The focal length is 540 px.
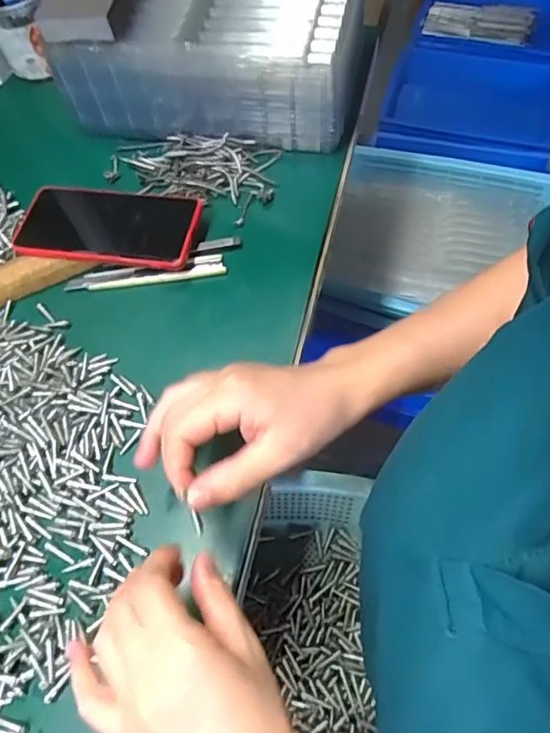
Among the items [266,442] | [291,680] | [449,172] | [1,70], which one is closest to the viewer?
[266,442]

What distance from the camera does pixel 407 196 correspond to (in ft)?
2.731

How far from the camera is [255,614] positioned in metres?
0.467

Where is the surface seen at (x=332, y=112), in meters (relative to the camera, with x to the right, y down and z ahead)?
(0.051, -0.226, 0.471)

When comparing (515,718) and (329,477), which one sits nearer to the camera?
(515,718)

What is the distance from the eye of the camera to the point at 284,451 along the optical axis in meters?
0.308

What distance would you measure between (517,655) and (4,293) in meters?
0.441

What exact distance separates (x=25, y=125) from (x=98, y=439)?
17.99 inches

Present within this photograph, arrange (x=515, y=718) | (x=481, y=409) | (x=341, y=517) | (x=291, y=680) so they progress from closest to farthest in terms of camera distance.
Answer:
(x=515, y=718) → (x=481, y=409) → (x=291, y=680) → (x=341, y=517)

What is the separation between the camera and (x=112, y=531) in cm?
37.0

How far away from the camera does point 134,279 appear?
0.464m

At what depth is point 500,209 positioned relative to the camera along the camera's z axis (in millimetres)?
807

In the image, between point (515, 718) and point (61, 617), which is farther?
point (61, 617)

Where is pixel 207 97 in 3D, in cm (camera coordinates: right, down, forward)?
(-6.2, -24.7, 47.8)

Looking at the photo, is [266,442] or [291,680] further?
[291,680]

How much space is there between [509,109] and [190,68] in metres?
1.020

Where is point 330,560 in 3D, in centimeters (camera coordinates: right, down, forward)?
(4.8, 17.1, 49.0)

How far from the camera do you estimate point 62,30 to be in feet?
1.444

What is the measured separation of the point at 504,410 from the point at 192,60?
0.394 metres

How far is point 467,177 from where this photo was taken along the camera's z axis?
830 mm

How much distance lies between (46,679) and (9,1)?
589 mm

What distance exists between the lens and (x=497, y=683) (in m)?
0.205

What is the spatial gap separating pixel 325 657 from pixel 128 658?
227mm
